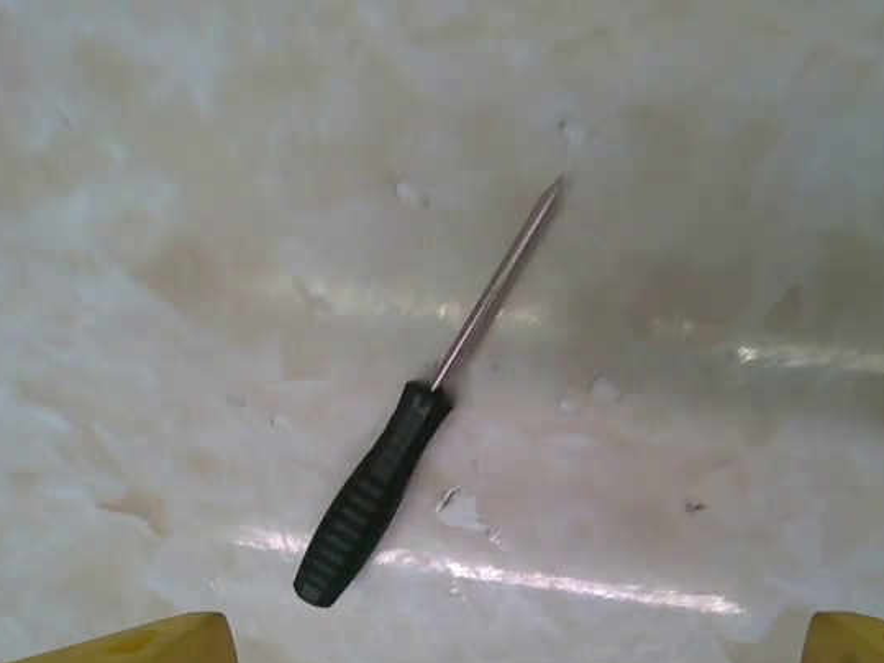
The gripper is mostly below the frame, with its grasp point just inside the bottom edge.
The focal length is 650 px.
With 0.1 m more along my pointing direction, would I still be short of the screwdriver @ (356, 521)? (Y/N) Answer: N.
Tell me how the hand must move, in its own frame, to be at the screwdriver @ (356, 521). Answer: The gripper should go 0.047 m to the left, 0.042 m down and 0.087 m forward.
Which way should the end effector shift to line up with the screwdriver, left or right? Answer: Easy: left.
